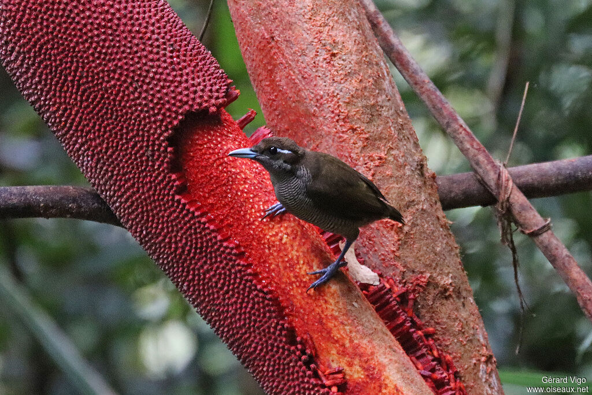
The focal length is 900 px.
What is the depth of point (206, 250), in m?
0.781
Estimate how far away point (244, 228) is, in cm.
77.9
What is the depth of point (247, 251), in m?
0.778
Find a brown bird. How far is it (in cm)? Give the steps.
Pixel: (320, 192)
Edges: (255, 145), (403, 223)
Apparent span = √((403 - 255)² + (223 - 145)²) = 167 px
Physical span ≈ 14.8 cm
Distance from the camera = focal length · physical span / apparent span = 900 · 14.8 / 167 = 79.8 cm
